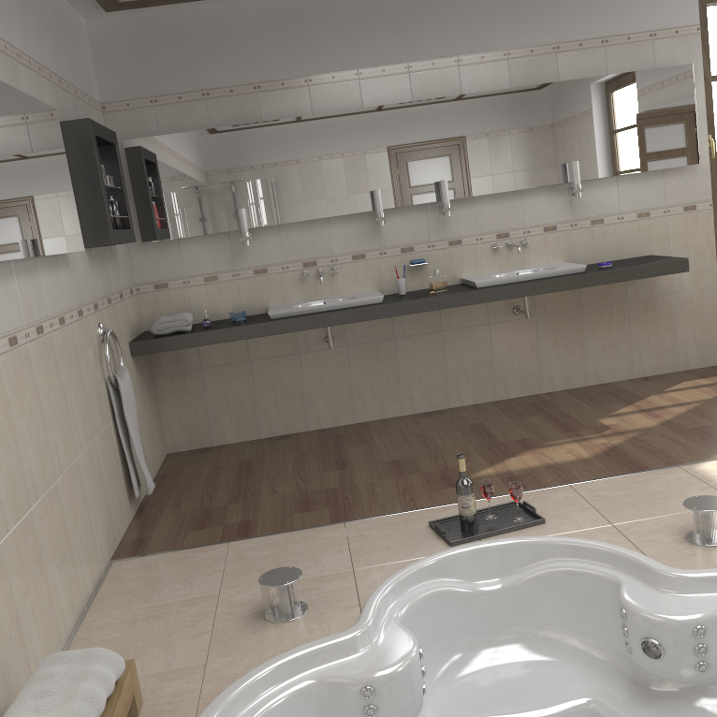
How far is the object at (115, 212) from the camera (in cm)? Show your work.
Endpoints: (112, 195), (119, 229)
Real size ≈ 18.1 cm
Apparent size = √((119 - 112)² + (229 - 195)²) = 35 px
Focal length ≈ 830 px
Depth = focal length · real size / apparent size = 830 · 18.1 / 35 = 429.2 cm
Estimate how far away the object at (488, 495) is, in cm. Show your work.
Endpoints: (486, 479), (489, 519)
Real size ≈ 16.2 cm
Apparent size = √((489 - 486)² + (519 - 479)²) = 40 px
Depth = focal length · real size / apparent size = 830 · 16.2 / 40 = 336.1 cm
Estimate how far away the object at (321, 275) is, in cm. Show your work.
Endpoints: (300, 275), (339, 271)
Real size ≈ 23.7 cm
Apparent size = √((339 - 300)² + (275 - 271)²) = 39 px
Depth = focal length · real size / apparent size = 830 · 23.7 / 39 = 504.4 cm
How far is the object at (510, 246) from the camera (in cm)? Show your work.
Endpoints: (491, 249), (529, 244)
Real size ≈ 23.4 cm
Apparent size = √((529 - 491)² + (249 - 244)²) = 38 px
Depth = focal length · real size / apparent size = 830 · 23.4 / 38 = 511.1 cm
